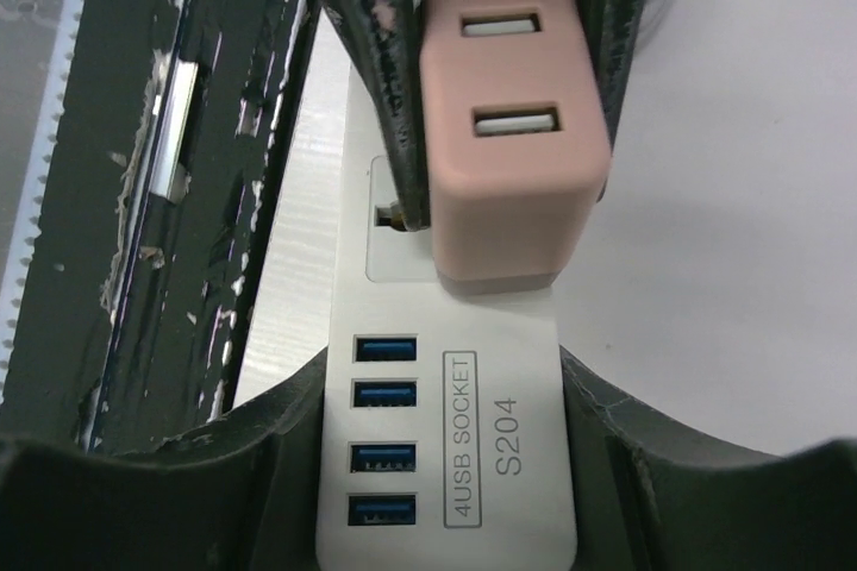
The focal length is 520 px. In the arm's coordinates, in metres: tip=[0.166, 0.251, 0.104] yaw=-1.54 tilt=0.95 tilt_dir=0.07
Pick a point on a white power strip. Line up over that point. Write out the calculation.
White power strip: at (448, 478)
Where the gripper would land: (445, 345)
Error right in the picture ≈ 0.003 m
Error up in the picture ≈ -0.023 m
Picture right, in the arm's axes = (cos(yaw), sin(yaw)) = (cos(-1.54), sin(-1.54)) = (0.031, -1.000)
Picture up, in the arm's axes = (-sin(yaw), cos(yaw)) = (1.000, 0.031)
Move = error right * picture right + error up * picture up = 0.003 * (0.031, -1.000) + (-0.023) * (1.000, 0.031) = (-0.023, -0.004) m
Goal = tip + move = (0.166, 0.251) + (-0.023, -0.004) = (0.143, 0.247) m
Distance to move = sqrt((-0.023)^2 + (-0.004)^2) = 0.023 m
Lined up before the move (within 0.02 m)? 0.023 >= 0.02, so no
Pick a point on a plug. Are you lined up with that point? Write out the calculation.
Plug: at (518, 145)
Where the gripper would land: (445, 345)
Error right in the picture ≈ 0.015 m
Error up in the picture ≈ 0.032 m
Picture right, in the arm's axes = (cos(yaw), sin(yaw)) = (cos(-1.54), sin(-1.54)) = (0.031, -1.000)
Picture up, in the arm's axes = (-sin(yaw), cos(yaw)) = (1.000, 0.031)
Move = error right * picture right + error up * picture up = 0.015 * (0.031, -1.000) + 0.032 * (1.000, 0.031) = (0.032, -0.014) m
Goal = tip + move = (0.166, 0.251) + (0.032, -0.014) = (0.198, 0.237) m
Distance to move = sqrt(0.032^2 + (-0.014)^2) = 0.035 m
Lined up (within 0.02 m)? 0.035 >= 0.02, so no
